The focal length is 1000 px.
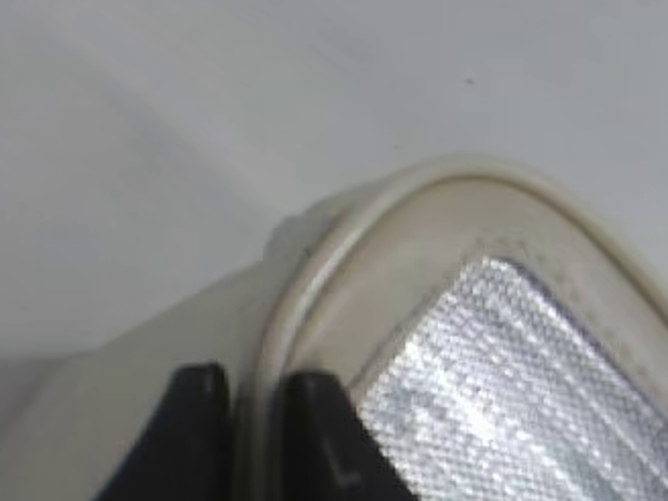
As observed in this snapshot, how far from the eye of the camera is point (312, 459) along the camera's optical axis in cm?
9.6

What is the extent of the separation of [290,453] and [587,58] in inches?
12.25

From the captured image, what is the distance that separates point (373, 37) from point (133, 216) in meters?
0.111

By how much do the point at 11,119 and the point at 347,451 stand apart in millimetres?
213

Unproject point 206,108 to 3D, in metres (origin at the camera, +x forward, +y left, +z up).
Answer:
(0.310, 0.040, 0.044)

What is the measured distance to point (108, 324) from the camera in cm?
27.8

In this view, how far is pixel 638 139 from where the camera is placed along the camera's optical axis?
1.252 ft

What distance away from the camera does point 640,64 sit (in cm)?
39.2

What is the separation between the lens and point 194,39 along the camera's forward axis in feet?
1.029

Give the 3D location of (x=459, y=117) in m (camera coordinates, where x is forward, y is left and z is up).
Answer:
(0.349, -0.043, 0.046)

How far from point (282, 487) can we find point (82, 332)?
17.9 centimetres

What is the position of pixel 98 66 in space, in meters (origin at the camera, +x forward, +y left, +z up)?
(0.296, 0.071, 0.056)

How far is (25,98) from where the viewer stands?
0.283 meters

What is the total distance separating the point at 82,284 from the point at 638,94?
0.225m

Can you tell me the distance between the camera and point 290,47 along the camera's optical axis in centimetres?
32.8

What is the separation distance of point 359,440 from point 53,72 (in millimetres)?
220

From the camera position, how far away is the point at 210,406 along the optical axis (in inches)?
4.10

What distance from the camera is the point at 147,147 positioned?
11.72 inches
